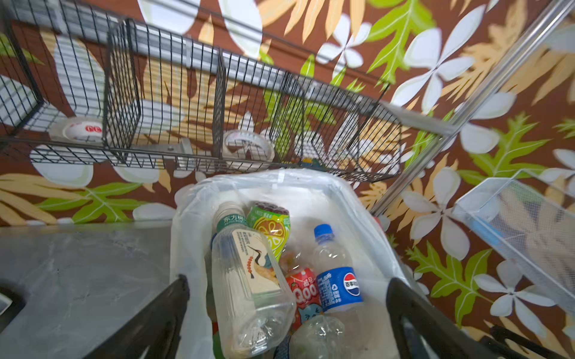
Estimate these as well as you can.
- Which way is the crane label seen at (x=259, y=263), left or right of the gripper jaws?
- Left
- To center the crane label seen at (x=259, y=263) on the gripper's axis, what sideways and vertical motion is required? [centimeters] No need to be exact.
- Left: 2 cm, down: 6 cm
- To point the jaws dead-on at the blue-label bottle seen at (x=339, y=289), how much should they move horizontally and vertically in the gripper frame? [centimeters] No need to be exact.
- Right: 7 cm, down: 15 cm
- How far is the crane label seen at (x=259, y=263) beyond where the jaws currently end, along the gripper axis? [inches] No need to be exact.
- 3 in
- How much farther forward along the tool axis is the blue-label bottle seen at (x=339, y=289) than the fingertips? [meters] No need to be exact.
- 0.11 m
